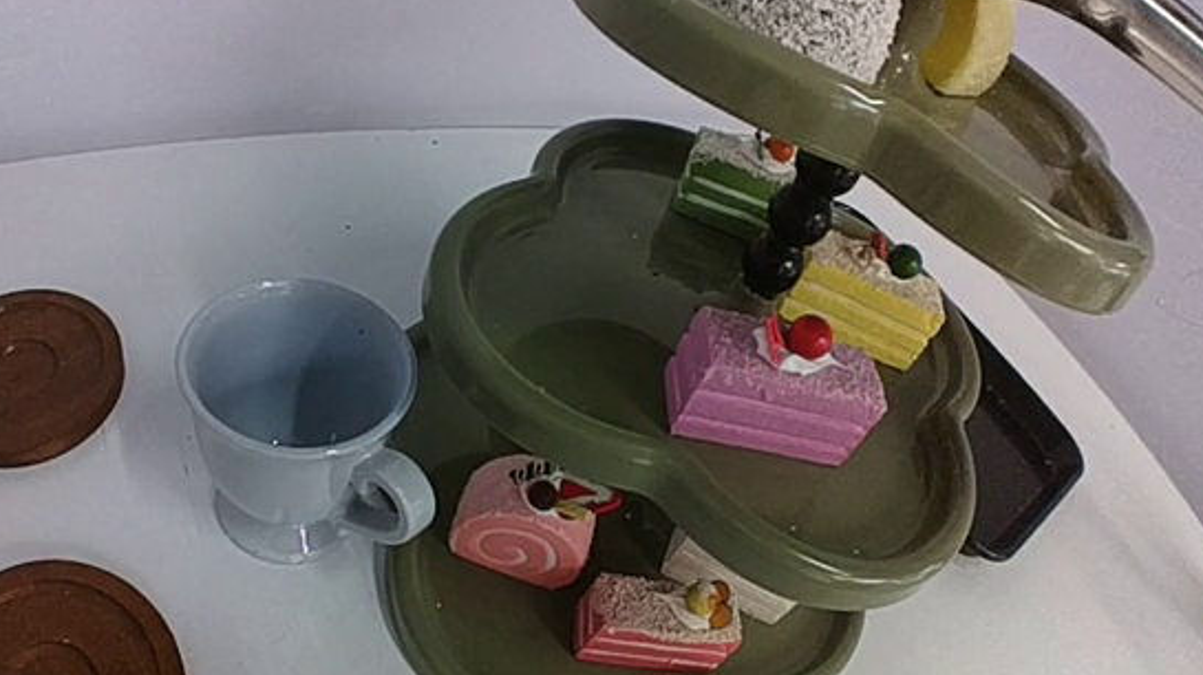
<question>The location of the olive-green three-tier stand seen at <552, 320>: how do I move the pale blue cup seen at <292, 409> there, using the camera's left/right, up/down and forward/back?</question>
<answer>0.107 m to the right, 0.032 m up, 0.059 m back</answer>
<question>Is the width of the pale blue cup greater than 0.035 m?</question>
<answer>yes</answer>
